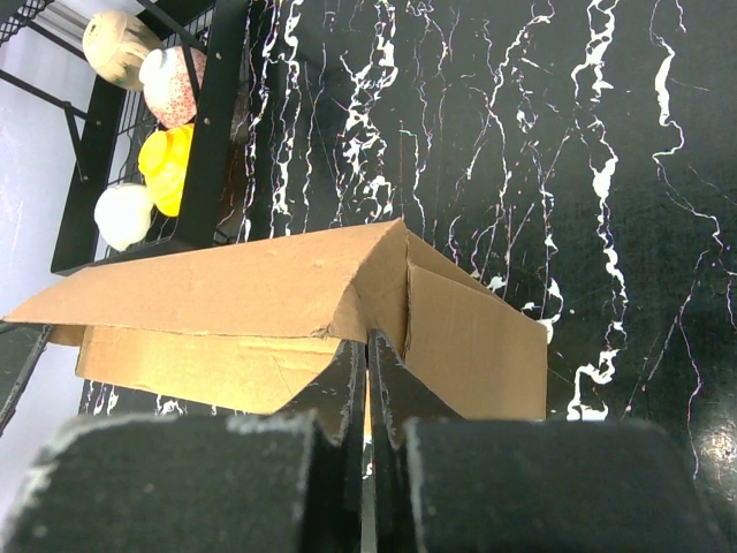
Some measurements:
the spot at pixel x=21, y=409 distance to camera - 630 millimeters
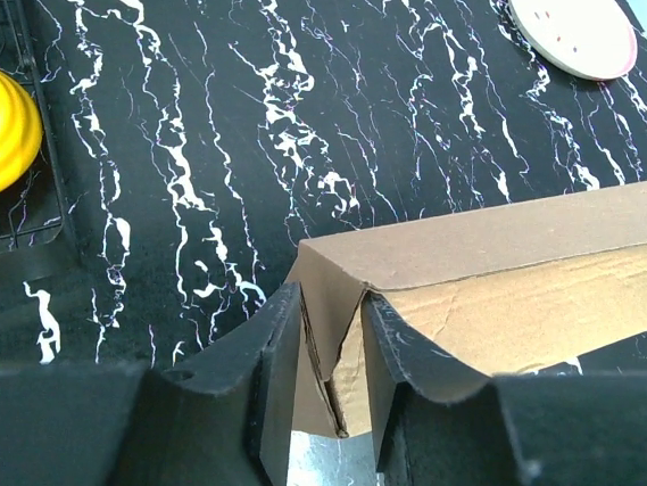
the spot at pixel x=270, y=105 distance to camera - 419 millimeters
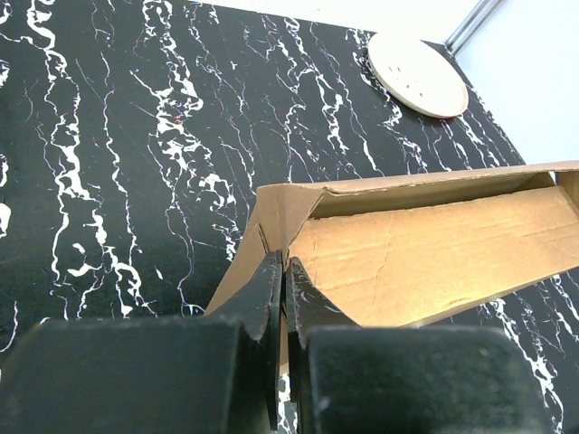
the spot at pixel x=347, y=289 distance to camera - 165 millimeters
